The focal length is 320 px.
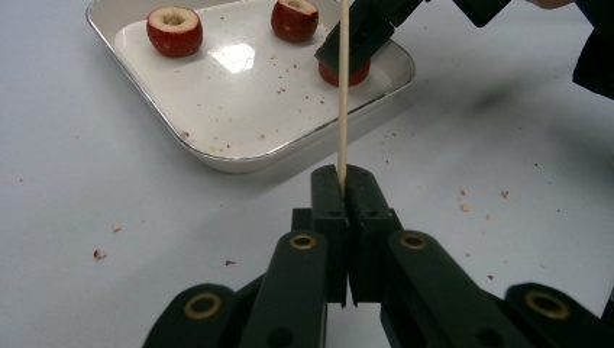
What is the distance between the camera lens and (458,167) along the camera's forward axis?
172 mm

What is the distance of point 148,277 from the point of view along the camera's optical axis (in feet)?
0.37

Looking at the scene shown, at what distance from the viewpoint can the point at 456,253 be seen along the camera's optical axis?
0.459 ft

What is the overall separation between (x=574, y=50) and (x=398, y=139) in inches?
9.55

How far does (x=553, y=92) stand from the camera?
0.781 feet

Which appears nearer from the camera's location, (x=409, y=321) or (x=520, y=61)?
(x=409, y=321)

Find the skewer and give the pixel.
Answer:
[343, 87]

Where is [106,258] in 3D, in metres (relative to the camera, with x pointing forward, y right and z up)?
(0.114, -0.073, -0.031)

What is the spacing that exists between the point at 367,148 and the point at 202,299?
128 millimetres

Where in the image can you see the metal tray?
[239,155]

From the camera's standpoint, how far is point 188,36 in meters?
0.17

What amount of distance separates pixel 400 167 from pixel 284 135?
63mm

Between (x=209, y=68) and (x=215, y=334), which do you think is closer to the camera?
(x=215, y=334)

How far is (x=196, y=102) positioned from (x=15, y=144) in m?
0.08

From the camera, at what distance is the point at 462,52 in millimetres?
250

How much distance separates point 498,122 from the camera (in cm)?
20.3

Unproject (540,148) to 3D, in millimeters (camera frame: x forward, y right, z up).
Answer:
(194, 146, 16)

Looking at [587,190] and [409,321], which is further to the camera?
[587,190]

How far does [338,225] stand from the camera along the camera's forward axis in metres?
0.08
